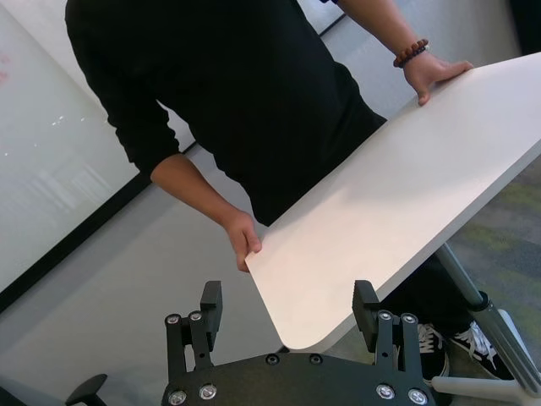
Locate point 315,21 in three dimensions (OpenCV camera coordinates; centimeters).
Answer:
(18.9, -71.0, 126.6)

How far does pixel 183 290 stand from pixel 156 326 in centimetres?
19.6

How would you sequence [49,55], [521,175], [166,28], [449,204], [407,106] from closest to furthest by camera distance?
[449,204] < [166,28] < [407,106] < [49,55] < [521,175]

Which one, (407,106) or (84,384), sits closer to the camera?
(407,106)

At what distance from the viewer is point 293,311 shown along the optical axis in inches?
17.62

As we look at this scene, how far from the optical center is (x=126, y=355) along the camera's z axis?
4.600 ft

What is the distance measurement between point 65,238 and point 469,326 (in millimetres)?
1390

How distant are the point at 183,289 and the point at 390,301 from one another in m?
0.828

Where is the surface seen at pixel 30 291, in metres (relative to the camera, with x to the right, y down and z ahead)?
(-0.885, 0.318, 1.229)

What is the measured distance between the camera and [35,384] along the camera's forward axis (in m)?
1.329

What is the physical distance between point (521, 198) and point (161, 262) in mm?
1506

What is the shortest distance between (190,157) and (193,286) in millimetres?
542

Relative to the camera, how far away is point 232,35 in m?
0.605

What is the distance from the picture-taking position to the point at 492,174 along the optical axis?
1.278 ft

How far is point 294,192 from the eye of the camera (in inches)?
31.04

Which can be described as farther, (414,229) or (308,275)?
(308,275)

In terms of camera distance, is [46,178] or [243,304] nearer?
[46,178]

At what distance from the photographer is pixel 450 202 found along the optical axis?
40.3 centimetres

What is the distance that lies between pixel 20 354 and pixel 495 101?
1.695 metres

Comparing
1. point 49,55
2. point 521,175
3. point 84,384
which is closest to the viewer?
point 49,55

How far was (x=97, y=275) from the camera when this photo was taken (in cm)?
128.3

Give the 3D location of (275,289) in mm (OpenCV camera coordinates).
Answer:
(15, 131, 523)

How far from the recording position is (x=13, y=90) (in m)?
1.065
